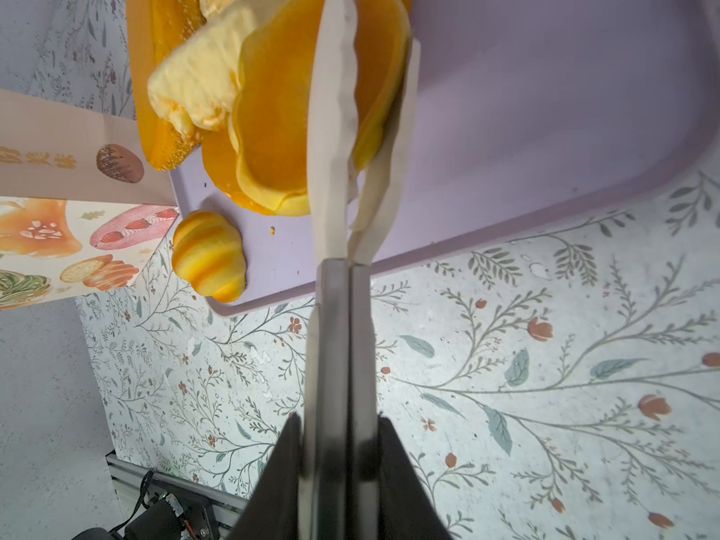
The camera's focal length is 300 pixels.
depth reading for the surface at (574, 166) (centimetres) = 15.6
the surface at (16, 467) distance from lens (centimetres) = 52.0
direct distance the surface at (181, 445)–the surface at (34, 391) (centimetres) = 39.7
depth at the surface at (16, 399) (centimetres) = 53.3
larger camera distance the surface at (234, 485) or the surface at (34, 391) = surface at (34, 391)
